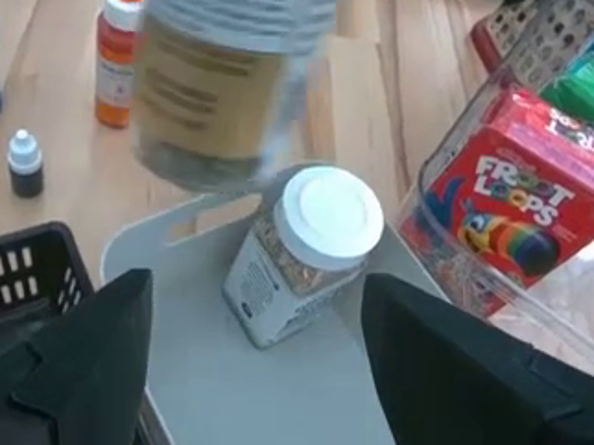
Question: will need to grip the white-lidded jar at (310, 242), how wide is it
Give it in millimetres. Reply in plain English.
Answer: Best guess: 49 mm.

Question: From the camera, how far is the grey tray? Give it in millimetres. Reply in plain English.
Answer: Its depth is about 304 mm.

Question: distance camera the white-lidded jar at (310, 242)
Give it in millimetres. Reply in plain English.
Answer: Its depth is about 242 mm.

